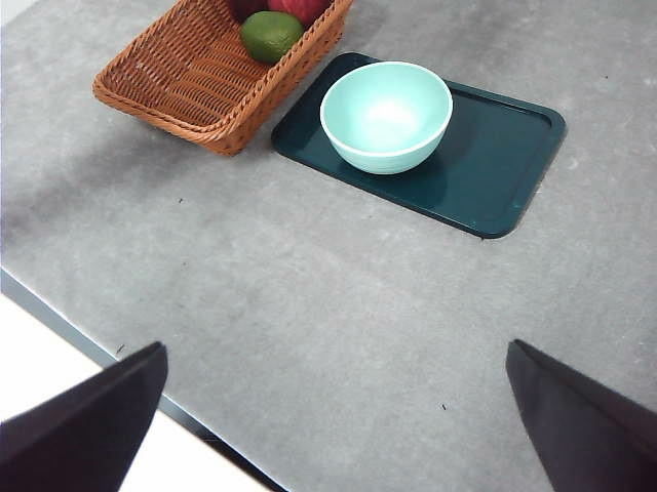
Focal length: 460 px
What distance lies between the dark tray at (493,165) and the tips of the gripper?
367 mm

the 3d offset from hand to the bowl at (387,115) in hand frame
52 mm right / 24 mm up / 386 mm forward

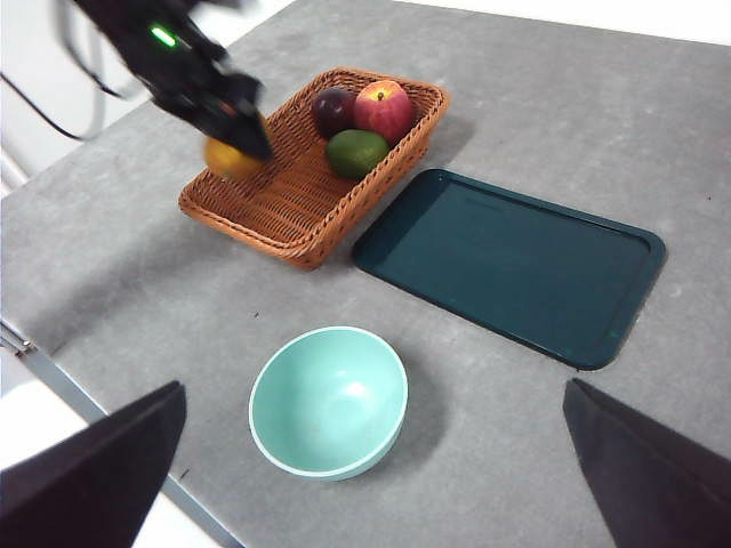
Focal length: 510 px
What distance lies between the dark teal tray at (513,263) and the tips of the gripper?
394 mm

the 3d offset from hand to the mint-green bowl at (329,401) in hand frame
38 mm left / 187 mm down / 262 mm forward

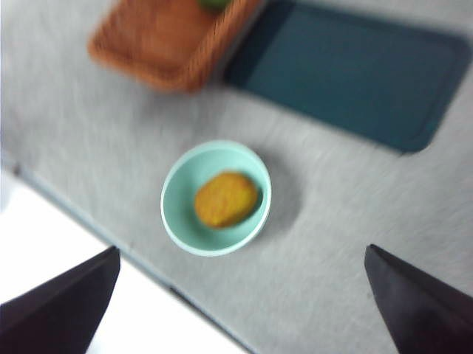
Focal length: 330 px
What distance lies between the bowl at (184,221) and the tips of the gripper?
260 mm

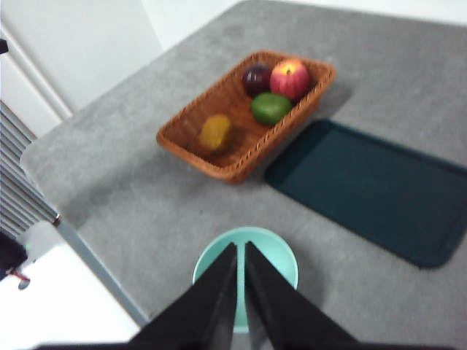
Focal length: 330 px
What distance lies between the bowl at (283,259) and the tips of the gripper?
282 mm

